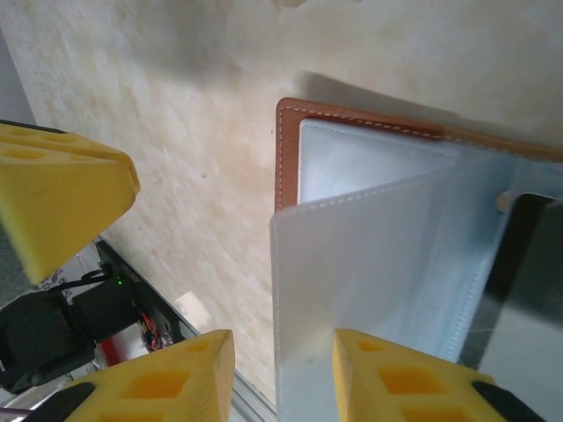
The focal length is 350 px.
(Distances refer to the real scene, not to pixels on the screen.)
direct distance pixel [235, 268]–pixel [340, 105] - 137 mm
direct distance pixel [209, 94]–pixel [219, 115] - 11 mm
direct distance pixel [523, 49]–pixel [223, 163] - 141 mm
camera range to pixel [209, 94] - 174 mm
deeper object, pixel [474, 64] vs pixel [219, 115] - Pixel [219, 115]
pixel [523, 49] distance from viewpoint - 80 mm
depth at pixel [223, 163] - 189 mm
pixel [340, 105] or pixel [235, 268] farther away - Pixel [235, 268]
